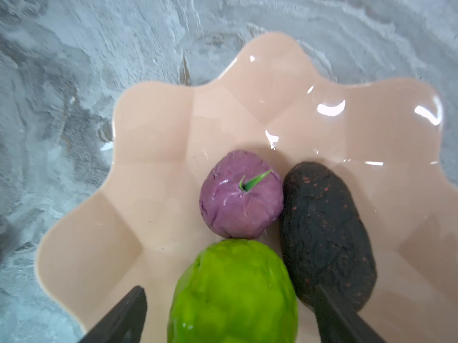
Query: If this photo were flipped upside down, would the purple fruit at pixel <242, 196> appear below the lime-green lumpy fruit at pixel <234, 312>?
Result: yes
Query: In a per-half count of items, which half's total, left or right, does the fruit bowl at pixel <456, 258> add to?
Result: right
Query: With col = 1 - int(2 * x / width), which index would the fruit bowl at pixel <456, 258> get, column 0 or column 1?
Result: column 0
